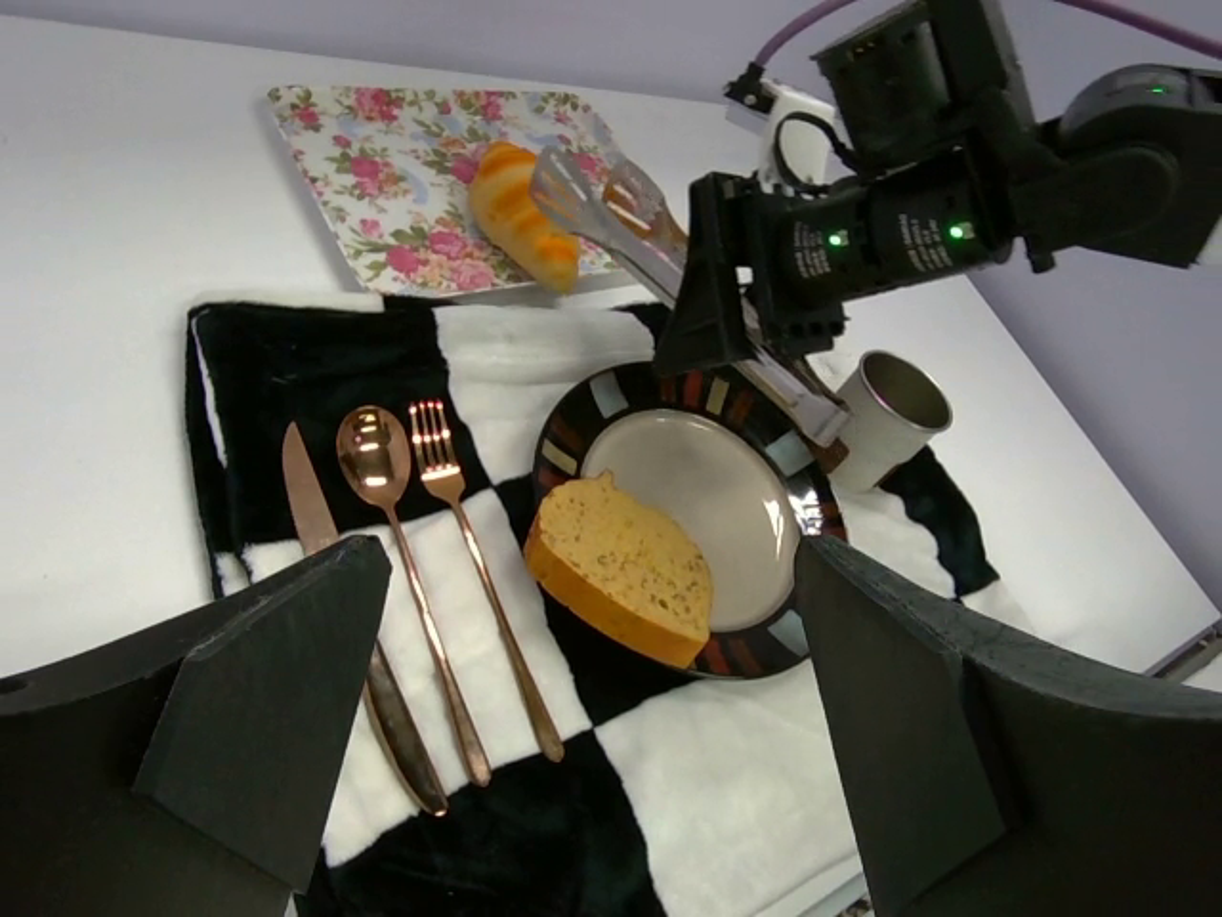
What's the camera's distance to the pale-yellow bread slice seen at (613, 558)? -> Looks like 39.8 cm.
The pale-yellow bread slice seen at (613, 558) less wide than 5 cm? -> Nope
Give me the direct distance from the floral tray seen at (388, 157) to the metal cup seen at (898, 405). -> roughly 42.8 cm
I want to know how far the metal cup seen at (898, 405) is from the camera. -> Depth: 54.9 cm.
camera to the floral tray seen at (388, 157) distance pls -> Its depth is about 56.8 cm.
